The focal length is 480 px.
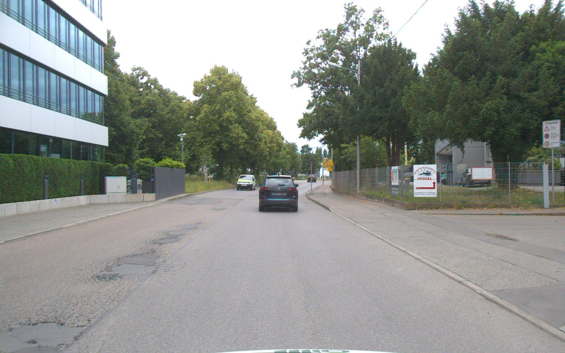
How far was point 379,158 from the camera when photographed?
33583 mm

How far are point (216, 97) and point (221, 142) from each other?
6.31m

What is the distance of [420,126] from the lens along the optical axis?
2089 centimetres

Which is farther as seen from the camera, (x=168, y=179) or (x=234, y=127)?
(x=234, y=127)

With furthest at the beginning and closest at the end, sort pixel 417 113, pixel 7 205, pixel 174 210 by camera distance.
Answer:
pixel 174 210, pixel 417 113, pixel 7 205

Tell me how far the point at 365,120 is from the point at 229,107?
34.9 m

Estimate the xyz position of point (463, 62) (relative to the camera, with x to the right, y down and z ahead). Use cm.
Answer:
(736, -443, 1986)

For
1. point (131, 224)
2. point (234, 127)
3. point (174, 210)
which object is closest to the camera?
point (131, 224)

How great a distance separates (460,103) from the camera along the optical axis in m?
19.5

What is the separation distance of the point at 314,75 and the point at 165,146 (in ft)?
95.3

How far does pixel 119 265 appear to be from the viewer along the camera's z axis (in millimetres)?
8457

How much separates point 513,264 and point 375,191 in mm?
18314

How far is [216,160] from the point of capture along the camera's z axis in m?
66.3

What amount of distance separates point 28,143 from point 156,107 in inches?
707

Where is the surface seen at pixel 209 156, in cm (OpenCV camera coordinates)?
(-927, -193, 5695)

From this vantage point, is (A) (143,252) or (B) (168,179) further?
(B) (168,179)

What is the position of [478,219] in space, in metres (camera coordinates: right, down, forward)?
(6.33, 1.46, 15.75)

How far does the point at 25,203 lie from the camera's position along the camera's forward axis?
1901cm

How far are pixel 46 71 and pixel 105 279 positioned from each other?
22.7 metres

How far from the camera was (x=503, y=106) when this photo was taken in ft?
62.1

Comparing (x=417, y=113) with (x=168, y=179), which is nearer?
(x=417, y=113)

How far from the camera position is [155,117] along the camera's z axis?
60586mm

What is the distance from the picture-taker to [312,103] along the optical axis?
44760mm
